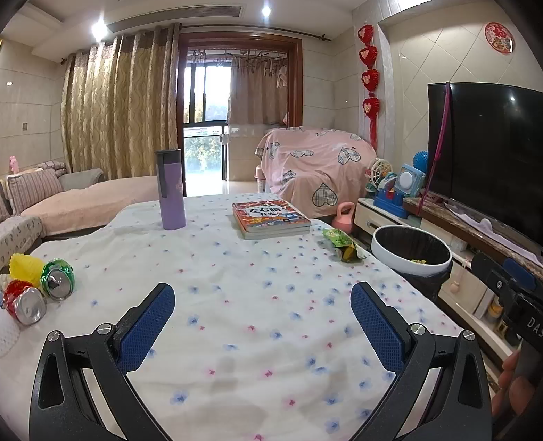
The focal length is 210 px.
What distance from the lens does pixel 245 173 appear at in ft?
12.236

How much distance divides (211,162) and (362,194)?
2.848 metres

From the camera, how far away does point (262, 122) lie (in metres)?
3.462

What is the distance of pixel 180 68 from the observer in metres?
1.877

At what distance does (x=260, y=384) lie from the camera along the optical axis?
164 mm

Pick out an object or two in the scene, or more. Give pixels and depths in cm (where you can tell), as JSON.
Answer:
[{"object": "crumpled green snack wrapper", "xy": [342, 244], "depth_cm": 39.6}, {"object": "green can", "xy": [58, 279]}, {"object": "television", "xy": [493, 150]}, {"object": "bin", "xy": [412, 253], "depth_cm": 47.9}, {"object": "yellow ridged cup", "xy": [26, 268]}, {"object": "purple bottle", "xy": [172, 194], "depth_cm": 46.4}]

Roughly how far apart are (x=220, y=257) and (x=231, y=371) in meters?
0.234

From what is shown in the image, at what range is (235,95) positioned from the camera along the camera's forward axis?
3.189 metres

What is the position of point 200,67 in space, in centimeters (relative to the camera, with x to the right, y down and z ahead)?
(-123.7, -278.6, 301.8)

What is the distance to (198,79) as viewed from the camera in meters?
3.103

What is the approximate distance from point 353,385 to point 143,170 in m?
2.505

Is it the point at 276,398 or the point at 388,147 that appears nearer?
the point at 276,398

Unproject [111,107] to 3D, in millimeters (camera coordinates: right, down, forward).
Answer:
(-1782, -1296, 1656)

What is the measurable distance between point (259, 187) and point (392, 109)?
190.0cm

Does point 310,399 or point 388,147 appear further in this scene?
point 388,147

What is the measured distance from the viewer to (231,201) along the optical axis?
0.711 m

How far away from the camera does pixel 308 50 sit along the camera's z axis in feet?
6.635

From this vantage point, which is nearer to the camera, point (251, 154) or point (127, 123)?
point (127, 123)
